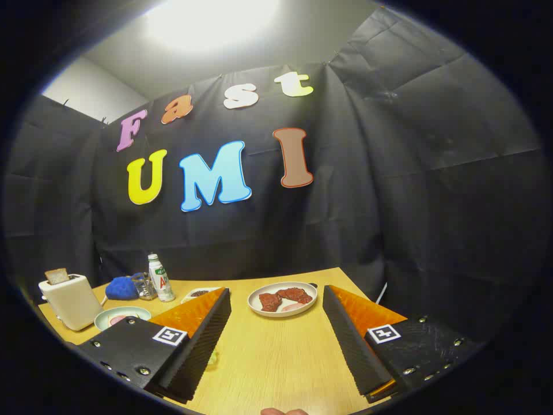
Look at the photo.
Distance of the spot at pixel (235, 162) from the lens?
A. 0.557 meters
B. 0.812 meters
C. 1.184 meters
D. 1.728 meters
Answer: B
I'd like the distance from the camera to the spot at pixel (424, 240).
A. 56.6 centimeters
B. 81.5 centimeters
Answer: A
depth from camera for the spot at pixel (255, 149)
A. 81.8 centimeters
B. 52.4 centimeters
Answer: A
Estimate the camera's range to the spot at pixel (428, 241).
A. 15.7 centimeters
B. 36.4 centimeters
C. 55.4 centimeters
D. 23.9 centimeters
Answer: C
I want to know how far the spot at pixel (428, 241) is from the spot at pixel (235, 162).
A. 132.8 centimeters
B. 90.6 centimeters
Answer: B
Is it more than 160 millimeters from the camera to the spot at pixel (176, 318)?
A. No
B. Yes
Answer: A
